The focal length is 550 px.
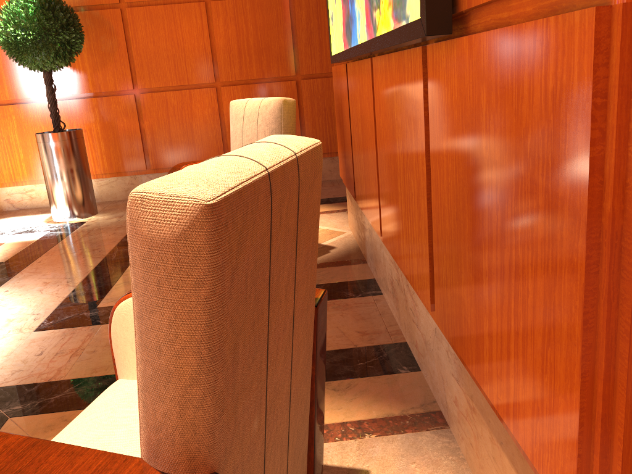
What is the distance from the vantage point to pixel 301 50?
5.40 m

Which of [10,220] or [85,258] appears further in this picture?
[10,220]

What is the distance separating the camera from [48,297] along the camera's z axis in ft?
10.0

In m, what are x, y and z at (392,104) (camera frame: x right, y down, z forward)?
(0.26, -0.37, 1.85)

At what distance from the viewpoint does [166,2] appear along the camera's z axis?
522 cm

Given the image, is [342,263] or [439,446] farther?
[342,263]

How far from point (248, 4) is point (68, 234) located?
8.85ft

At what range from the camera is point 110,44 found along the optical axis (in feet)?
17.2

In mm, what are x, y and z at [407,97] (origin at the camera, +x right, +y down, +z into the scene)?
(273, -352, 1642)

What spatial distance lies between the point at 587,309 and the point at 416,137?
0.90m

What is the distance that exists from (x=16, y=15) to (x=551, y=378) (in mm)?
4848

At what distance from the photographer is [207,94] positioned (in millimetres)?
5435

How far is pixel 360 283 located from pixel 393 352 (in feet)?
2.45

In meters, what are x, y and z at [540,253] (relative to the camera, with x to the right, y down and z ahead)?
(0.35, 0.06, 0.86)

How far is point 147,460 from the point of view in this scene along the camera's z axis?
750 millimetres

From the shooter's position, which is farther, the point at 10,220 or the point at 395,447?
the point at 10,220

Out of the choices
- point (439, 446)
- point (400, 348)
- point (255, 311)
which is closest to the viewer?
point (255, 311)

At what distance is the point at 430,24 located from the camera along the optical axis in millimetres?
1121

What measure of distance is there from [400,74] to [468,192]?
0.65 m

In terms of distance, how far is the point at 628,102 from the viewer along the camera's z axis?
0.66 meters

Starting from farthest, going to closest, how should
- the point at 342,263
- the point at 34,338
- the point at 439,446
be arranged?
the point at 342,263 > the point at 34,338 > the point at 439,446

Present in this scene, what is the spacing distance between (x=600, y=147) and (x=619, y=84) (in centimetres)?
8

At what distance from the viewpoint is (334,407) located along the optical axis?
5.97 ft
